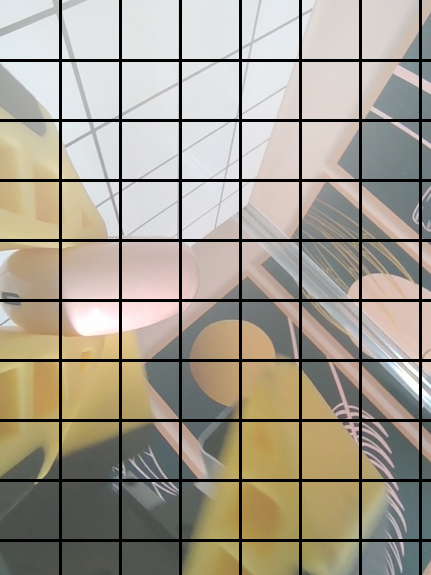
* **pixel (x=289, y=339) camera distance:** 75.5 centimetres
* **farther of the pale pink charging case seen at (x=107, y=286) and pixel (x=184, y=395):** pixel (x=184, y=395)
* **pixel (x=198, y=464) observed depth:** 65.2 centimetres
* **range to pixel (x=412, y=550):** 63.4 centimetres
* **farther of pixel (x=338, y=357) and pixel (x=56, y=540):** pixel (x=338, y=357)
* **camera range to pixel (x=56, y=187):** 6.9 centimetres
